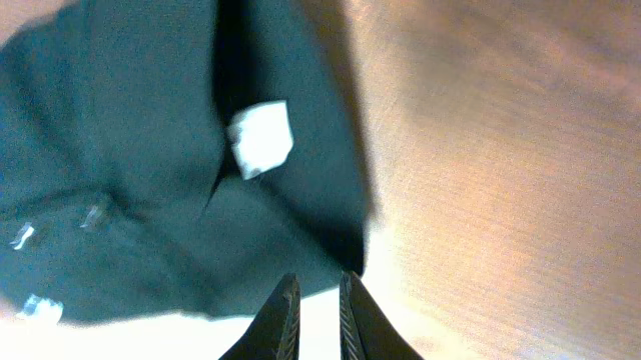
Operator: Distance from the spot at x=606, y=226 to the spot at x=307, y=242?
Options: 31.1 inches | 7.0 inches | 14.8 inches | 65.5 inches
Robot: 7.0 inches
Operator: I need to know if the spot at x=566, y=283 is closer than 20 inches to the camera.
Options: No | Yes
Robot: Yes
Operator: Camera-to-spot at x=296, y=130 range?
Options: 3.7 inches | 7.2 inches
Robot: 7.2 inches
